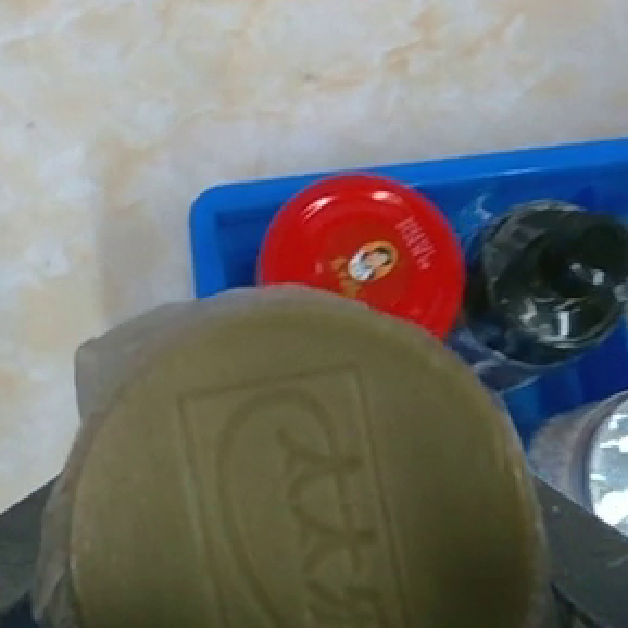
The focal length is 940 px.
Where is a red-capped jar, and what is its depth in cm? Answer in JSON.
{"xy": [359, 242], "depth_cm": 30.1}
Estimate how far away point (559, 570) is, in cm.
8.6
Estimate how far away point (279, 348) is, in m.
0.078
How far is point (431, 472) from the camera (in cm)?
7.7
